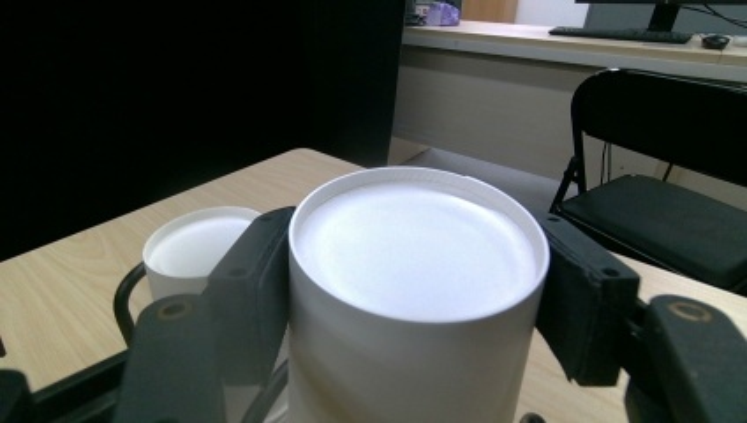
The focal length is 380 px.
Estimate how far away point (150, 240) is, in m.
0.164
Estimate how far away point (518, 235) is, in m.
0.090
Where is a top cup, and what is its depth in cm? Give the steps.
Position in the image: (414, 265)
Edges: (289, 293), (539, 296)
Span in pixels = √((539 − 289)² + (296 − 293)²) = 250 px
Real span ≈ 5.0 cm
Depth = focal length × real span / span in pixels = 380 × 5.0 / 250 = 7.6 cm
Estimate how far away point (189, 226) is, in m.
0.176
